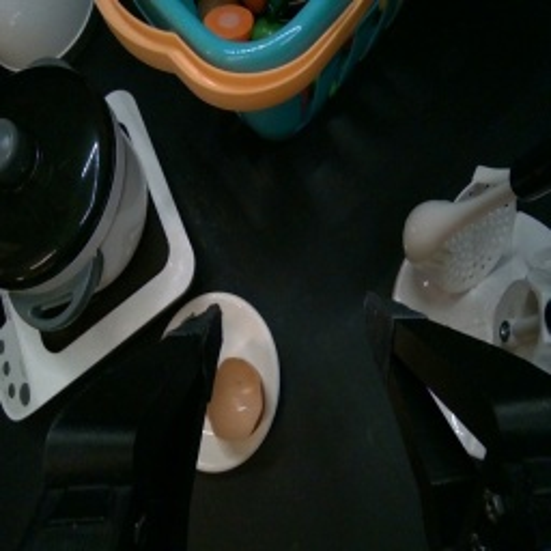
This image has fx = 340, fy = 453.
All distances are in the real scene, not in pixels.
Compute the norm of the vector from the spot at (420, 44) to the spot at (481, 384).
Approximately 286 mm.
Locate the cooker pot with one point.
(54, 173)
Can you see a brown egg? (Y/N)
Y.
